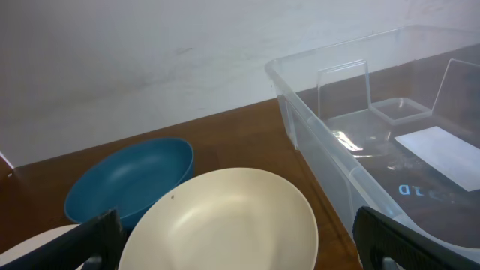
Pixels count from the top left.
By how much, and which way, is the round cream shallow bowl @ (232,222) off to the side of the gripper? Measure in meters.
0.010 m left

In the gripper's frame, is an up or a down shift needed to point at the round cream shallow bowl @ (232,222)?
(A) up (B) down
B

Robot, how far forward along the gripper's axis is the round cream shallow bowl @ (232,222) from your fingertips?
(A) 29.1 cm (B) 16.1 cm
B

